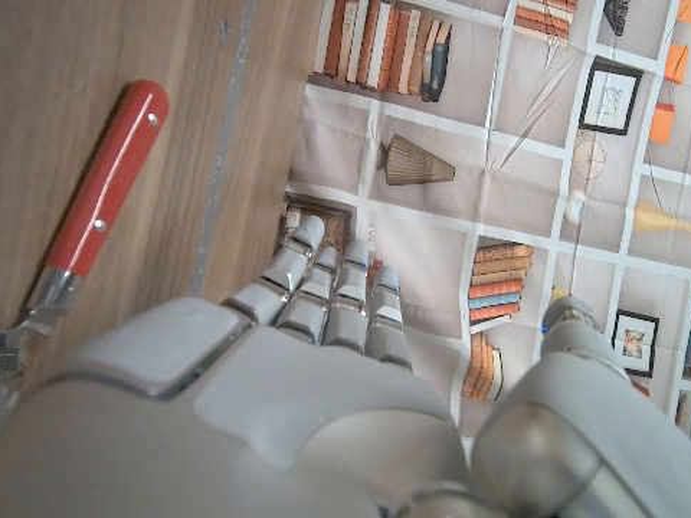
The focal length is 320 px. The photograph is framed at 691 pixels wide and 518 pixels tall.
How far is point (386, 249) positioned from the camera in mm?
543

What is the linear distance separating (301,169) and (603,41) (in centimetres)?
57.3

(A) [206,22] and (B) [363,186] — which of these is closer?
(A) [206,22]

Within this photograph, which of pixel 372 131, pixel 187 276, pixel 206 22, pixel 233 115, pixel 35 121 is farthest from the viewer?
pixel 372 131

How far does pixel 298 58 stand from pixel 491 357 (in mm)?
546

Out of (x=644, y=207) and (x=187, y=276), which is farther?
(x=644, y=207)

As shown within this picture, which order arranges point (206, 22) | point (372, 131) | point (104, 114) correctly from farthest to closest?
point (372, 131), point (206, 22), point (104, 114)

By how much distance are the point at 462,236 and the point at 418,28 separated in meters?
0.328

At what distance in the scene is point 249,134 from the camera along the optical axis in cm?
32.6

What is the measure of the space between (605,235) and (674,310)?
0.678ft

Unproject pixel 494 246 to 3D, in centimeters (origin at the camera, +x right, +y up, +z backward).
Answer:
(26.8, 2.0, -55.1)

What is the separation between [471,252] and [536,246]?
0.123 metres

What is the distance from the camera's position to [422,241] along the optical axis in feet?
1.790

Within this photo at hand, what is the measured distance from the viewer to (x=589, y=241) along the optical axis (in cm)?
55.8

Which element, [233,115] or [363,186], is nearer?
[233,115]

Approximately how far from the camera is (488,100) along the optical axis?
540 mm

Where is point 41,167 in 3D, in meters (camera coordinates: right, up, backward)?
(-0.108, 0.030, -0.126)

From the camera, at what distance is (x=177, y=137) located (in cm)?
20.6

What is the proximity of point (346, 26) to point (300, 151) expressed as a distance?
0.657 ft

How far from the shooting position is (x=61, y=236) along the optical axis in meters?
0.135

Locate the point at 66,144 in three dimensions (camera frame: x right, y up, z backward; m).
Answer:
(-0.106, 0.040, -0.134)

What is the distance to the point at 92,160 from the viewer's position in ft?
0.483

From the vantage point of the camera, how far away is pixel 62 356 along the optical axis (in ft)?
0.496
